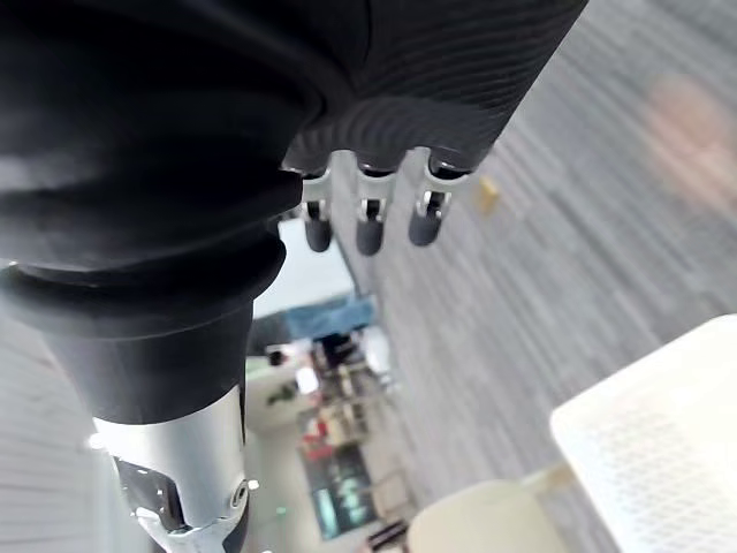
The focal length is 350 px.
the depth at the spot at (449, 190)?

About 16.3cm.

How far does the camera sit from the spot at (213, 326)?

It's about 7.9cm away.

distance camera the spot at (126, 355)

7.5cm from the camera.

